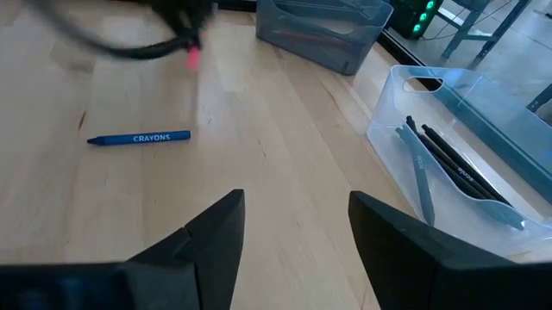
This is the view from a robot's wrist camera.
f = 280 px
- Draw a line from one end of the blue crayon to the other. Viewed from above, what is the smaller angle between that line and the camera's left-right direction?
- Approximately 18 deg.
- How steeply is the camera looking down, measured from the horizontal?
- Approximately 45 deg.
